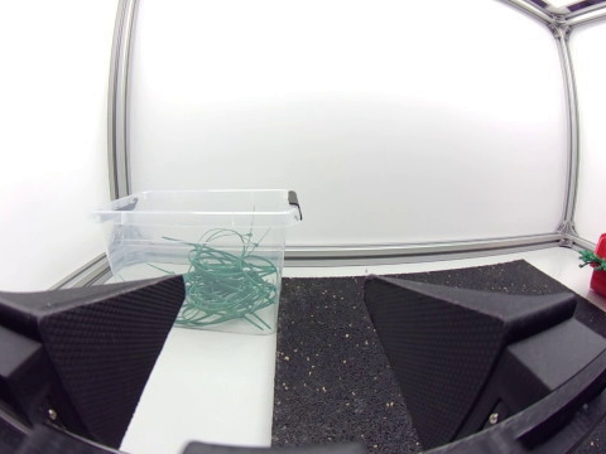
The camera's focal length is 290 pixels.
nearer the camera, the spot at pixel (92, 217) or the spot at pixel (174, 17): The spot at pixel (92, 217).
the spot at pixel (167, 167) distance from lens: 23 in.
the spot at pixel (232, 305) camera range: 14 in.
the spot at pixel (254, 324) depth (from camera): 15 in.
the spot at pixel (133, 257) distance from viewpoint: 13 in.
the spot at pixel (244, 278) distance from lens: 14 in.
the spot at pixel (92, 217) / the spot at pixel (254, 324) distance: 11 in.
